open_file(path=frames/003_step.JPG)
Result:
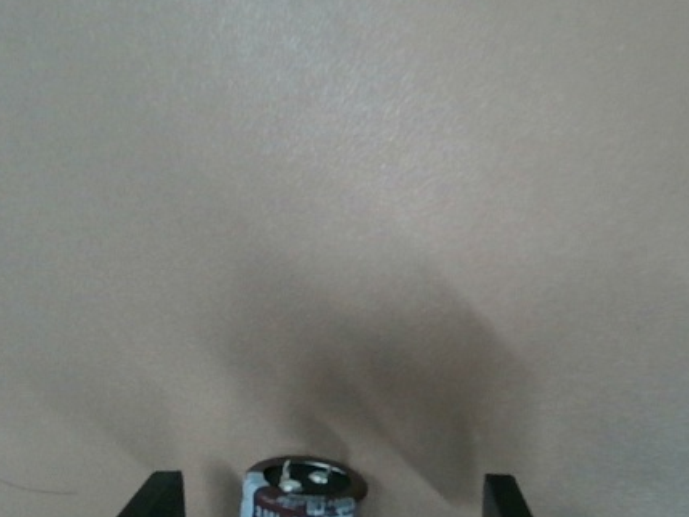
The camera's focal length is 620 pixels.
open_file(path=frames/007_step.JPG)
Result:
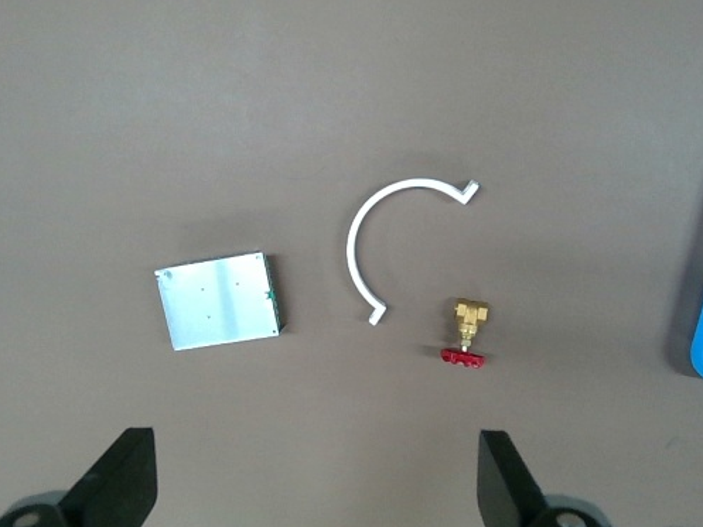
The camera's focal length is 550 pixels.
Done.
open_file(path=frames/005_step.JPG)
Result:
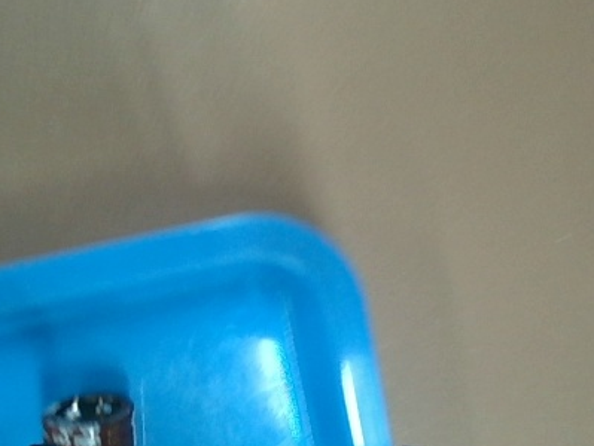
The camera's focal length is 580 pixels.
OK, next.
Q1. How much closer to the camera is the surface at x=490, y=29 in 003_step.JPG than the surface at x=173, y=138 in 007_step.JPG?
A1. 485 mm

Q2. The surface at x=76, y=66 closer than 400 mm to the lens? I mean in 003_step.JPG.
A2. yes

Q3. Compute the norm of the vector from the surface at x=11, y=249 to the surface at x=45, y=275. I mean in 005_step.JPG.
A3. approximately 40 mm

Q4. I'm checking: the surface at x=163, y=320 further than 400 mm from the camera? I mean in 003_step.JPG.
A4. no

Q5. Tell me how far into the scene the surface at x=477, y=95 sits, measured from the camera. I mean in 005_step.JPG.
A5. approximately 218 mm

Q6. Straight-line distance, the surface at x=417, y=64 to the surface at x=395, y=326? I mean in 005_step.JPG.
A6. approximately 97 mm

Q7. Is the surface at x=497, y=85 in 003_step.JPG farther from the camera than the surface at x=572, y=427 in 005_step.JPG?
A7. no

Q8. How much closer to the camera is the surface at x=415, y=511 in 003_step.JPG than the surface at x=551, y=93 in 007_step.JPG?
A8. 437 mm

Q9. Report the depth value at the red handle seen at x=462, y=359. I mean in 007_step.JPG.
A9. approximately 619 mm

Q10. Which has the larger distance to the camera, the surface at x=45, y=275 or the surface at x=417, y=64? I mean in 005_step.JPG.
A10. the surface at x=417, y=64

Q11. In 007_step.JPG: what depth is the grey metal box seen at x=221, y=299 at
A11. approximately 631 mm

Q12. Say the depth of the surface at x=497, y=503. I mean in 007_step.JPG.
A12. approximately 132 mm

